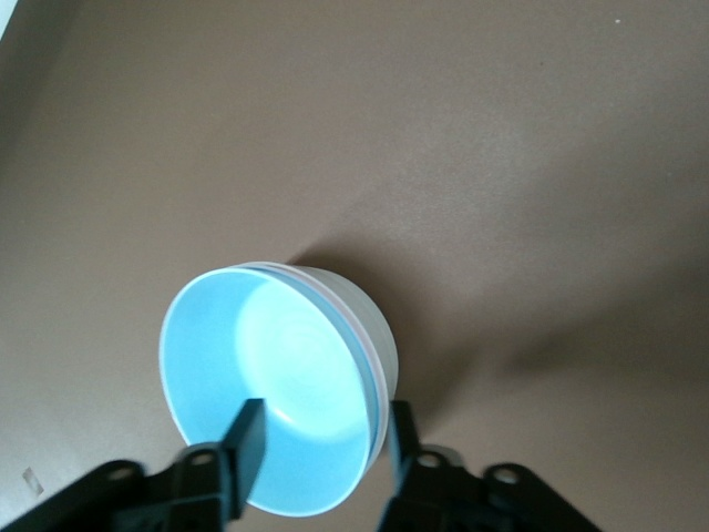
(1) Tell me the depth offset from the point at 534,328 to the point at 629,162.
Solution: -2.7 centimeters
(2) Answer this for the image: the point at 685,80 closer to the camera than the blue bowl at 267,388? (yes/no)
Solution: yes
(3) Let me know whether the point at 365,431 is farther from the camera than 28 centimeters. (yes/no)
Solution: no
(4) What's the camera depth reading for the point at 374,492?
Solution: 25.0 centimeters
